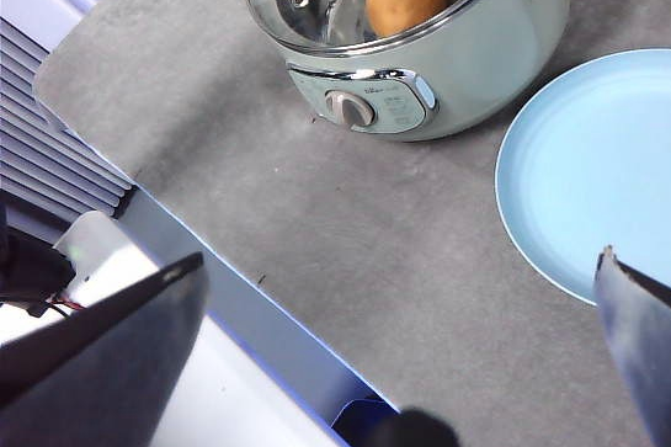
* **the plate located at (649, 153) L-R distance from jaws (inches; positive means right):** 7.0
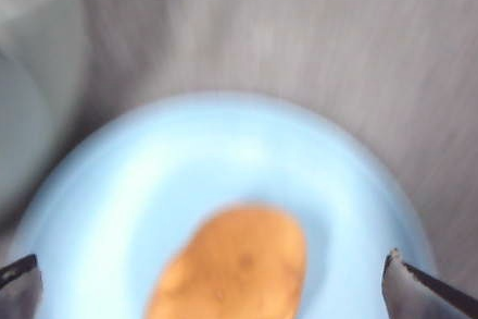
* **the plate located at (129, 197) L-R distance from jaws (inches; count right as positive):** -1.8
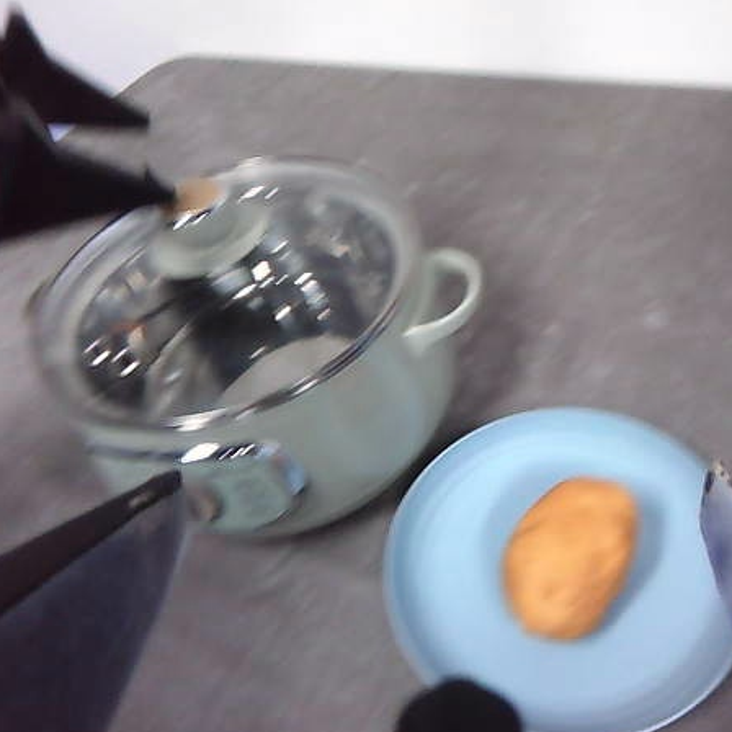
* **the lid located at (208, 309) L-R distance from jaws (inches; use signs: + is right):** -6.8
